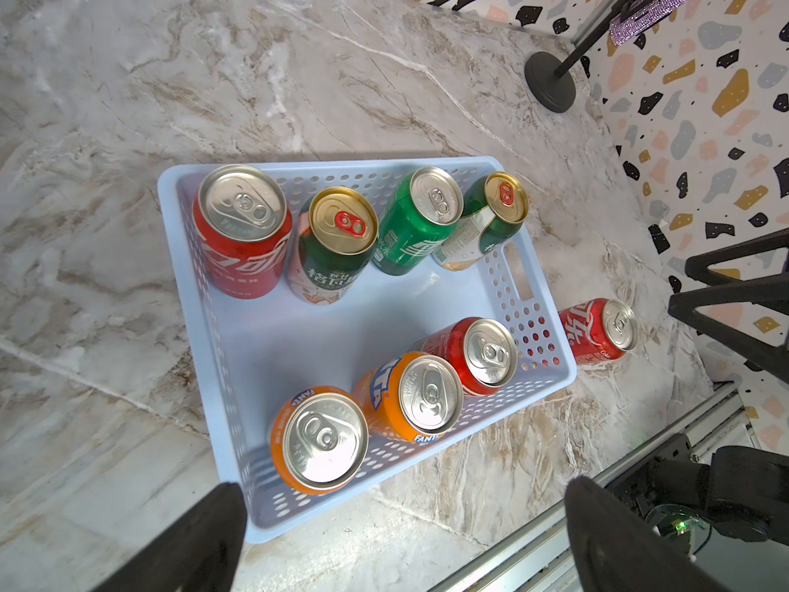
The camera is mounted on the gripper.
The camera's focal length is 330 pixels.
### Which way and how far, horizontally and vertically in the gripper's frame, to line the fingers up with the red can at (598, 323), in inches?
right 8.1 in, down 3.3 in

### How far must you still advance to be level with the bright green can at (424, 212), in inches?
8.9 in

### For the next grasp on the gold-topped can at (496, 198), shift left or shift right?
right

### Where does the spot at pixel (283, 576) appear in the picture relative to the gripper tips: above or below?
below

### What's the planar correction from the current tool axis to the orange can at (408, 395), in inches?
right 0.1 in, down 2.8 in

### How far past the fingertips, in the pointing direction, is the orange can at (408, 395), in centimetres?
12.4 cm

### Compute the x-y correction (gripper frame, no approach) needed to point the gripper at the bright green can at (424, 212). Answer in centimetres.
right 1.8 cm, up 2.8 cm

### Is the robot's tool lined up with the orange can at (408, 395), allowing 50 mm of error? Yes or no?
no

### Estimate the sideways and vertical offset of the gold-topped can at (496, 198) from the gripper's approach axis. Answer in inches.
right 3.6 in, up 1.2 in

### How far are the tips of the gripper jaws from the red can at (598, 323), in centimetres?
32.8 cm

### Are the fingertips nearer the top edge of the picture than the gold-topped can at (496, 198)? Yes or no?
no

